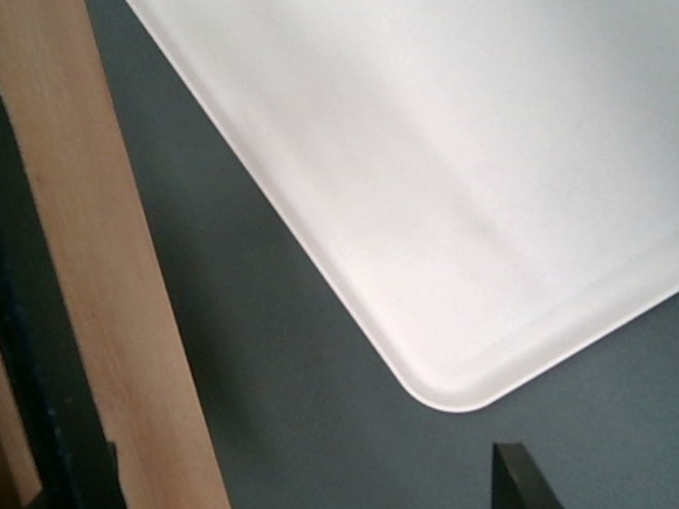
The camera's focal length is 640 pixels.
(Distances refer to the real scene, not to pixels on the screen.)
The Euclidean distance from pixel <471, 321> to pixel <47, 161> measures 25 cm.
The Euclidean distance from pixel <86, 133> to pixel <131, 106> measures 21 cm.
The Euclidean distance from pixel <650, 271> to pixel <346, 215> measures 16 cm.
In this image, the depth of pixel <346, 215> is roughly 36 cm.
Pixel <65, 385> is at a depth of 11 cm.
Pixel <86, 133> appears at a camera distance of 18 cm.
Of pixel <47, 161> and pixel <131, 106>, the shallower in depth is pixel <47, 161>.
